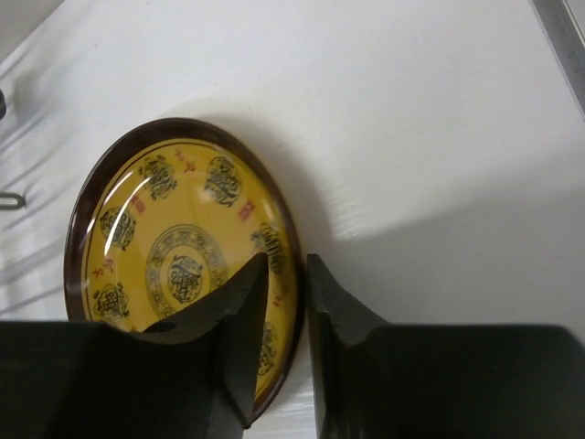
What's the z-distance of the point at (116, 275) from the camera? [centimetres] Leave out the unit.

19.0

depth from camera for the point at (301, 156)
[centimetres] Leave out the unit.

15.4

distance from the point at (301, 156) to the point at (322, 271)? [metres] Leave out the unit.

0.056

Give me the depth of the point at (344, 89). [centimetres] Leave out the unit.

14.6

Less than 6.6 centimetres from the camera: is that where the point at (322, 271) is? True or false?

false

